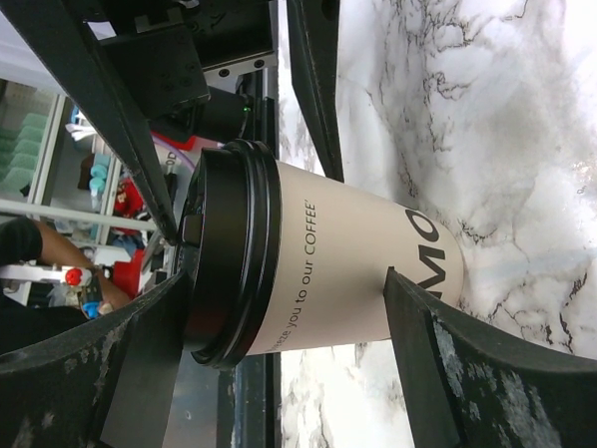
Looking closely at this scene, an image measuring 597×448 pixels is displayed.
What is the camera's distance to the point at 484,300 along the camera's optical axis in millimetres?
169

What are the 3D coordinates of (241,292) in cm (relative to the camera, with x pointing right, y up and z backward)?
(-1.9, -2.2, -12.7)

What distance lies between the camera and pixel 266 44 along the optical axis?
0.708 ft

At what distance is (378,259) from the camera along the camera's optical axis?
0.493ft

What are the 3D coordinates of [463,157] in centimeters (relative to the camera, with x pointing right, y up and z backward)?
(8.1, 3.3, -19.2)

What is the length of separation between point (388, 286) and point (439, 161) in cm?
9.2

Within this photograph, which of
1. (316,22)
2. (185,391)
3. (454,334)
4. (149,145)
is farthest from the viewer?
(185,391)

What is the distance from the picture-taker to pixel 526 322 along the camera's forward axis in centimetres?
15.1

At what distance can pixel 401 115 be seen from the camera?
23.8cm

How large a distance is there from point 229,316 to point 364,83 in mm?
212

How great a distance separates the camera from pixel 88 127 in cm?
78.1

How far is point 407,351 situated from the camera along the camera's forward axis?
0.119 m

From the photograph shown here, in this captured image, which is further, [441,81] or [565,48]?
[441,81]

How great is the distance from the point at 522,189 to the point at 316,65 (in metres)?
0.102

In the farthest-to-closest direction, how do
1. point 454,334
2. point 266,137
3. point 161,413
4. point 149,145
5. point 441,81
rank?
point 266,137 → point 441,81 → point 149,145 → point 161,413 → point 454,334

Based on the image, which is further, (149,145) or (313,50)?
(149,145)

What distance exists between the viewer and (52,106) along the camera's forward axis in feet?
6.969

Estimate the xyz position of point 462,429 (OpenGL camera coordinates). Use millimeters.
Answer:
(34, -43, -79)

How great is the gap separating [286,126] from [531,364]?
360mm

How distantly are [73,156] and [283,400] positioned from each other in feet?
7.941

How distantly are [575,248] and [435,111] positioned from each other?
0.106 m

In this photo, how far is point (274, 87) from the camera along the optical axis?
0.471m

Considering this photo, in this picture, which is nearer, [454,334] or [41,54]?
[454,334]
